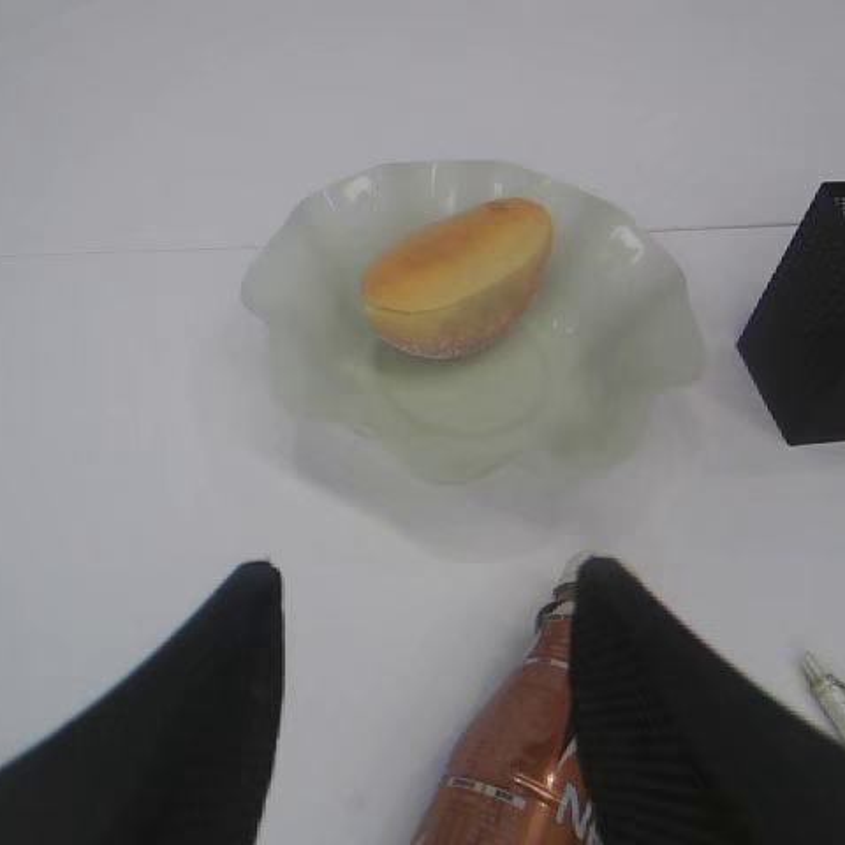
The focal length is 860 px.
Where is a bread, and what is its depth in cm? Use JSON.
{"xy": [451, 286], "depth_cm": 40.9}
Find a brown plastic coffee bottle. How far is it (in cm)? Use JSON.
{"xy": [509, 791], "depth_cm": 26.8}
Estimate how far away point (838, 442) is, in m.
0.440
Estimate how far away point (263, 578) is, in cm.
11.1
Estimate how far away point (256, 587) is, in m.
0.107
